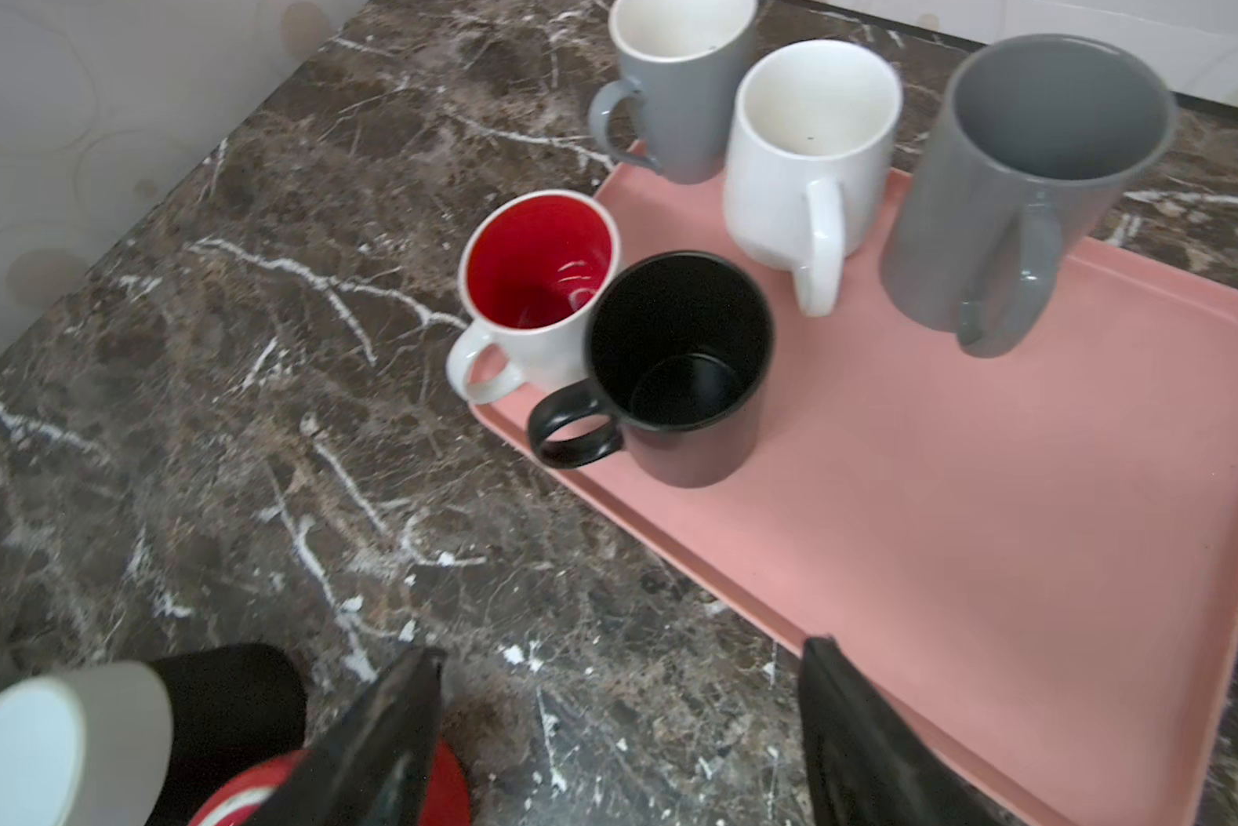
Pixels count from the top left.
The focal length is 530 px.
[request] For a person standing where the camera is and facing the same way, which hand, right or left, is nearer to the tall grey mug at pixel (1059, 116)?
[reply] right
[request] Trimming the picture strip by strip from its bottom, does the tall grey mug at pixel (1059, 116) survive longer than the black mug at pixel (677, 348)?
[reply] yes
[request] If a gripper meant to grasp the leftmost of the tall grey mug at pixel (1059, 116) or the black mug at pixel (677, 348) in the image slipped onto the other one, which did it end up grasping?
[reply] the tall grey mug
